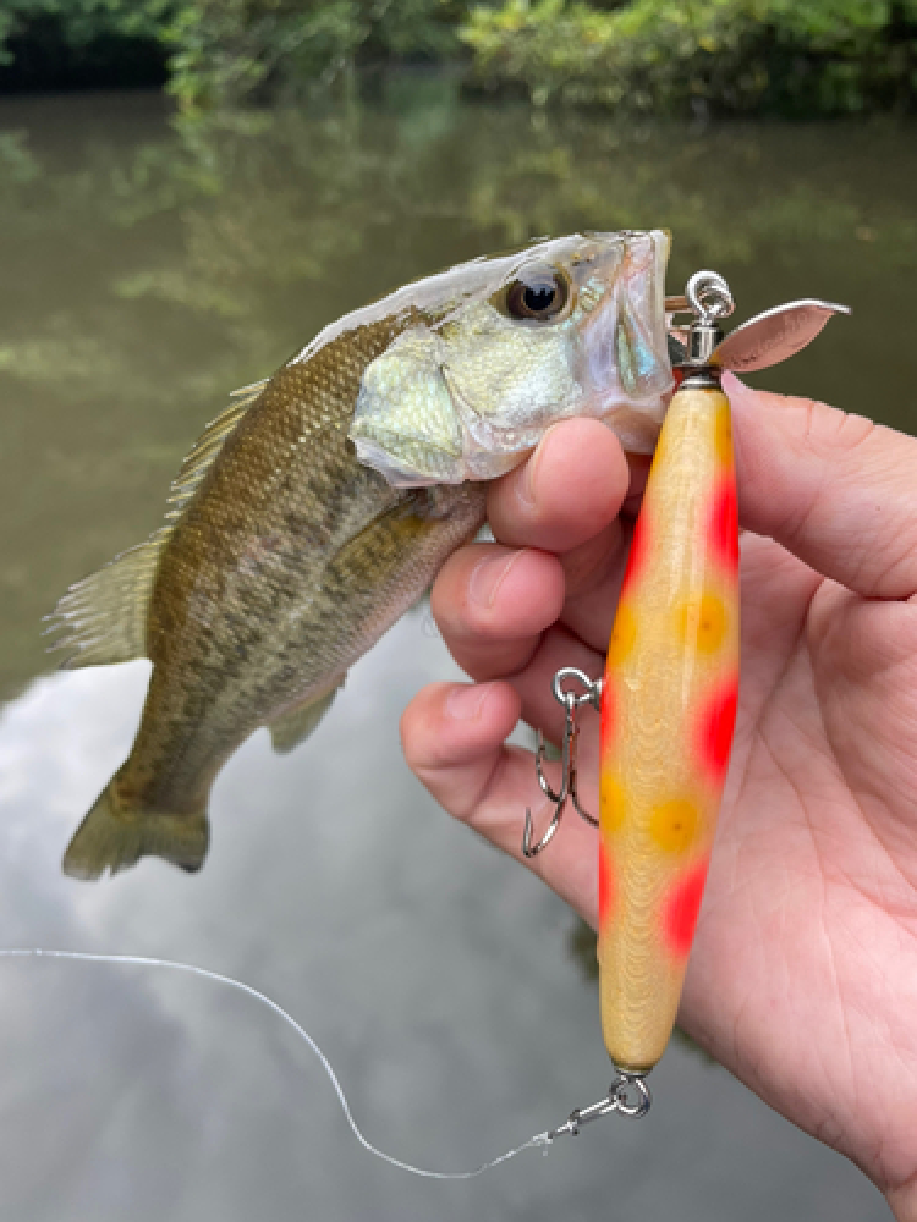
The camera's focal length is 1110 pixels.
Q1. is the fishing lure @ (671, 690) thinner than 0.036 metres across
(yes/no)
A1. Yes.

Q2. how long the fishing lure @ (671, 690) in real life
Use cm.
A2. 9.7 centimetres.

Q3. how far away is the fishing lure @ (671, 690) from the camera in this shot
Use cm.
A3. 12.7 centimetres.

